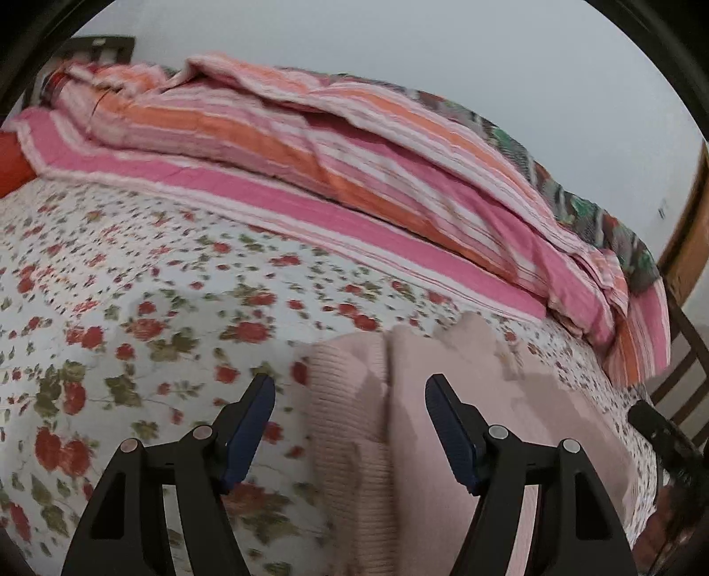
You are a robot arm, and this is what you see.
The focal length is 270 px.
Out of the point at (257, 464) and the point at (142, 151), closest to the camera is the point at (257, 464).
The point at (319, 426) is at a depth of 0.138 m.
The camera is separated from the point at (494, 416) by 0.182 m.
In camera coordinates, the point at (387, 157) has a depth of 0.326 m.
The range from the camera to the point at (341, 480) is 0.114 m.
The point at (409, 108) has a depth from the camera of 0.324 m.
